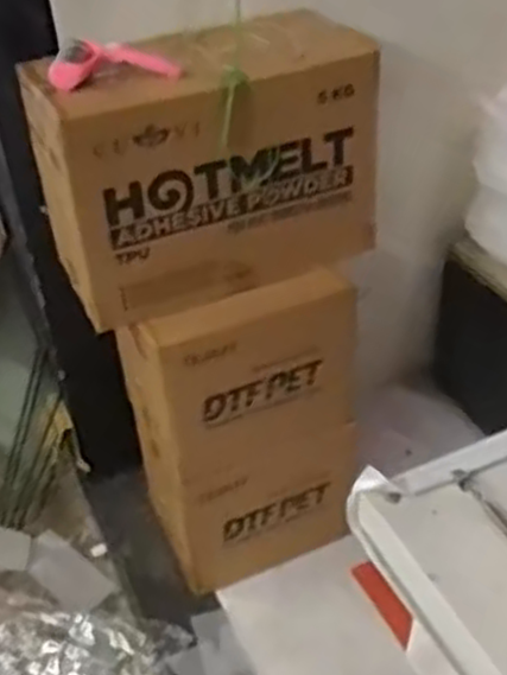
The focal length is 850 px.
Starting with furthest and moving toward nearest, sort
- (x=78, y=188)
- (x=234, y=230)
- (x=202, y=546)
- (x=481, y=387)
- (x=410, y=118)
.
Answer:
(x=481, y=387) > (x=410, y=118) > (x=202, y=546) > (x=234, y=230) > (x=78, y=188)

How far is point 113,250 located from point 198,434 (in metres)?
0.38

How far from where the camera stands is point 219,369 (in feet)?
4.76

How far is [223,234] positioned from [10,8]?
1.635ft

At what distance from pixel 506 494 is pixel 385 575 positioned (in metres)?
0.12

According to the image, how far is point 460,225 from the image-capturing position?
1987 millimetres

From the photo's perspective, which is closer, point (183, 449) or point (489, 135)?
point (183, 449)

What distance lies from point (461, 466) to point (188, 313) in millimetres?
761

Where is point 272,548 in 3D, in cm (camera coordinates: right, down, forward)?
(3.9, 42.8, 173.9)

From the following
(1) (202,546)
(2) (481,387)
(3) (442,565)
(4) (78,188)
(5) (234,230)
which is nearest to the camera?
(3) (442,565)

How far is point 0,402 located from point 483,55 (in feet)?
4.63

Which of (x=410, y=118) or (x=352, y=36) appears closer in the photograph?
(x=352, y=36)

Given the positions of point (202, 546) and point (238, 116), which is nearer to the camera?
point (238, 116)

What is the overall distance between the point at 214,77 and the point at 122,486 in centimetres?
103.5

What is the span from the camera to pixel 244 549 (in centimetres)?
171.7

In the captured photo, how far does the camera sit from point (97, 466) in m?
2.00

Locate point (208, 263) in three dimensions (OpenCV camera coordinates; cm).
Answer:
(-7.7, -12.6, 144.3)

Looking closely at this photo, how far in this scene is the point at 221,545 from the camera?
1687 millimetres

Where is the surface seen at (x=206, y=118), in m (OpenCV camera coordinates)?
(-0.072, -0.335, 1.281)

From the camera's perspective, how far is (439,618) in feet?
2.10

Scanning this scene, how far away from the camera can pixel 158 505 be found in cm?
176.5

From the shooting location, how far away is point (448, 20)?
1.76 metres

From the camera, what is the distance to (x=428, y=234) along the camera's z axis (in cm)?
200.2
